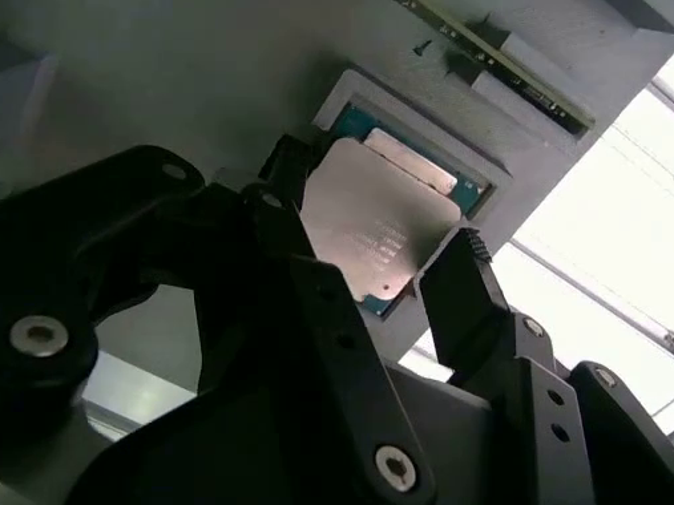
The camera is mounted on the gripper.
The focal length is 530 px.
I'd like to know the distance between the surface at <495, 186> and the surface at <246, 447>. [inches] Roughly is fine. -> 4
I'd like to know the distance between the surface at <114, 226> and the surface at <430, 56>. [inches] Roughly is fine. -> 4
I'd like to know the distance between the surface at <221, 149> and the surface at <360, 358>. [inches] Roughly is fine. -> 4
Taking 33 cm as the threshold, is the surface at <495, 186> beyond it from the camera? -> no
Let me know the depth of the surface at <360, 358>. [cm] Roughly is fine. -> 8
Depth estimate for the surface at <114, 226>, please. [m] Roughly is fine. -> 0.09
